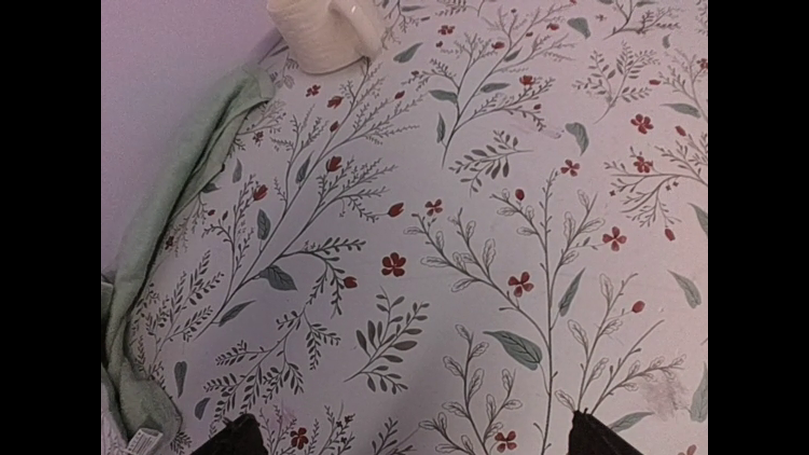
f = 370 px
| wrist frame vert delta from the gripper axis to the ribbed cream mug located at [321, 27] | up: 0.15 meters |
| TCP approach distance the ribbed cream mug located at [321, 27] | 0.27 meters |
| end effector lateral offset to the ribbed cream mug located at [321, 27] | left: 0.08 meters |
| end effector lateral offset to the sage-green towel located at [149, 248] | left: 0.26 meters |
